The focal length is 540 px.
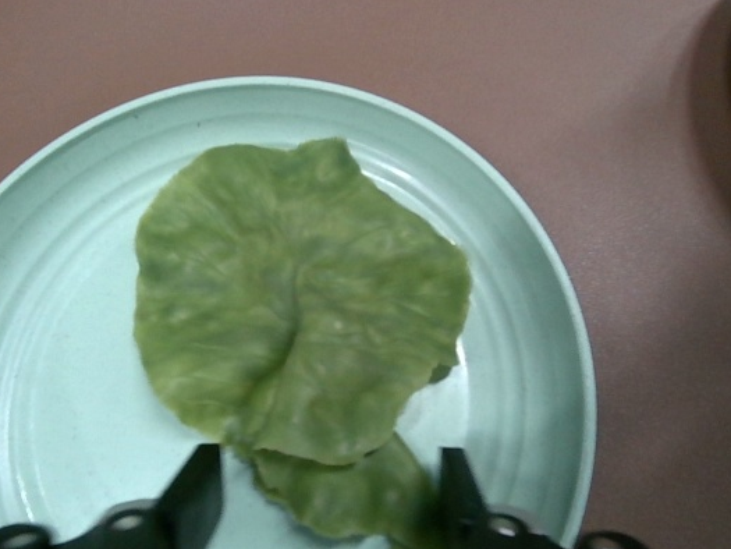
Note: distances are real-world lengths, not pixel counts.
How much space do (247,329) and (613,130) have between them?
15.4 centimetres

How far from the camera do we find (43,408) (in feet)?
0.539

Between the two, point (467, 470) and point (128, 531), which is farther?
point (467, 470)

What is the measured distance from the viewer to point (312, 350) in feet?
0.507

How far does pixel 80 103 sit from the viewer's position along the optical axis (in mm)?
213

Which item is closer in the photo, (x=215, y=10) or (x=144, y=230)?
(x=144, y=230)

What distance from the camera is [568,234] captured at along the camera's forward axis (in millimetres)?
190

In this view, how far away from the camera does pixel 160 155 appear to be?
0.617ft

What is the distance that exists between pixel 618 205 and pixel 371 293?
0.099 meters

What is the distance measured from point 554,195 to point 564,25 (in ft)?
0.265

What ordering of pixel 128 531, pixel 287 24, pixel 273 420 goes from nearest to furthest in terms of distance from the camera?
pixel 128 531 < pixel 273 420 < pixel 287 24

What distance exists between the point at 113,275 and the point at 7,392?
47mm

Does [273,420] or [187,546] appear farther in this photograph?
[273,420]

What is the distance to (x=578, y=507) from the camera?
13.3 centimetres

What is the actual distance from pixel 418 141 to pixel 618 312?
88mm

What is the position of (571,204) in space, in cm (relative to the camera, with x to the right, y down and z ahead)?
(7.4, -2.5, 19.5)

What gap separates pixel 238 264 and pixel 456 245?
0.071 meters

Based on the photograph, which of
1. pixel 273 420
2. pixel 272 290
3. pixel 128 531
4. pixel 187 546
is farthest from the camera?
pixel 272 290

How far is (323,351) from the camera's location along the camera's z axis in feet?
0.506

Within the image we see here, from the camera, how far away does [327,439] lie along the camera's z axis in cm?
14.6

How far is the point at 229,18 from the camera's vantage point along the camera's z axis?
0.228m

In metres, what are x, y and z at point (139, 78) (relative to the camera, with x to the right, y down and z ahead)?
(-0.091, -0.079, 0.217)

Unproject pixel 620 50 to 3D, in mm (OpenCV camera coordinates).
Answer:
(103, -91, 219)
